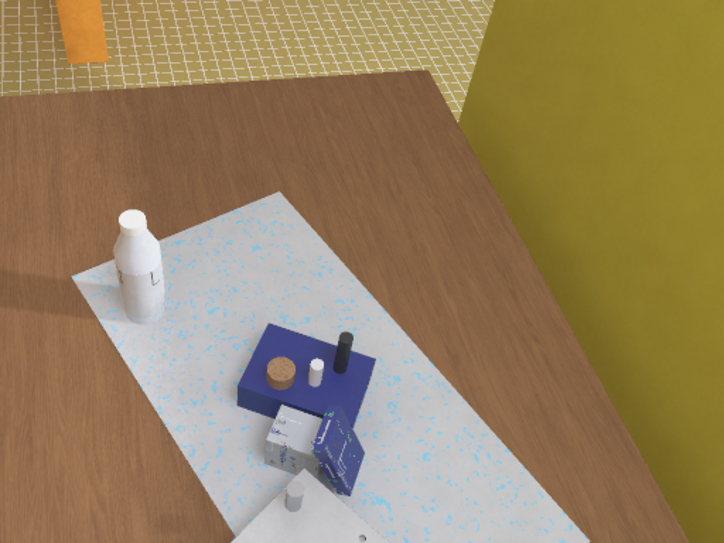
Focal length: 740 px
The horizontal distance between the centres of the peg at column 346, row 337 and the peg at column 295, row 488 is 7 inches.
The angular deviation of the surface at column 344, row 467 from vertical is 25 degrees.
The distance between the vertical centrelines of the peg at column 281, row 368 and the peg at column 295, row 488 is 6 inches.
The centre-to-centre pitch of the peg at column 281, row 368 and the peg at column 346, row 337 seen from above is 3 inches.
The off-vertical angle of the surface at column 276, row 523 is 90 degrees.
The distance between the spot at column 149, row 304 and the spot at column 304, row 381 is 9 inches.
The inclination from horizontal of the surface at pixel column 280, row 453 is 89 degrees.
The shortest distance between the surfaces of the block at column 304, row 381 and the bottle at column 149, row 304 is 6 inches.
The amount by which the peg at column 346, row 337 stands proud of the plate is 3 inches.
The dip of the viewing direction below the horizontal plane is 50 degrees.
